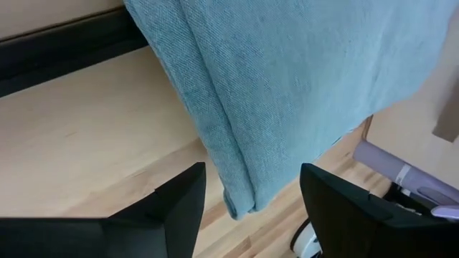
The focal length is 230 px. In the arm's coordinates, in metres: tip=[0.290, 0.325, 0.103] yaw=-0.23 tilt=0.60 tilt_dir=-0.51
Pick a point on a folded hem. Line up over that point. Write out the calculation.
Folded hem: at (240, 204)
Where the gripper would land: (218, 141)
Error right in the picture ≈ 0.014 m
Error up in the picture ≈ -0.053 m
Picture right, in the arm's axes = (cos(yaw), sin(yaw)) = (cos(-0.23), sin(-0.23)) = (0.974, -0.228)
Picture up, in the arm's axes = (-sin(yaw), cos(yaw)) = (0.228, 0.974)
Move = error right × picture right + error up × picture up = 0.014 × (0.974, -0.228) + (-0.053) × (0.228, 0.974) = (0.002, -0.055) m
Goal = tip + move = (0.290, 0.325) + (0.002, -0.055) = (0.292, 0.270) m
Distance to move = √(0.002² + (-0.055)²) = 0.055 m
Already lined up (within 0.02 m)? 0.055 ≥ 0.02, so no
